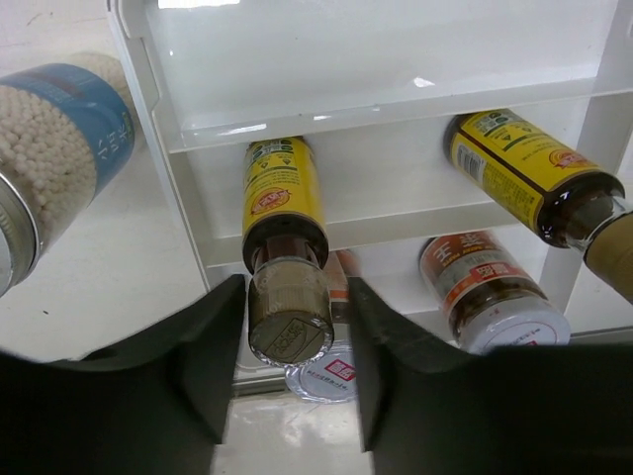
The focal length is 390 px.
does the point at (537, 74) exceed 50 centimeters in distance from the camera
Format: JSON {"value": false}
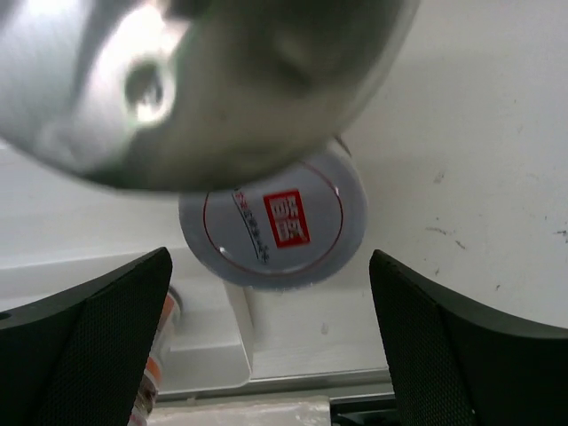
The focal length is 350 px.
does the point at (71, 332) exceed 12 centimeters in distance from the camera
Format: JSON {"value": false}
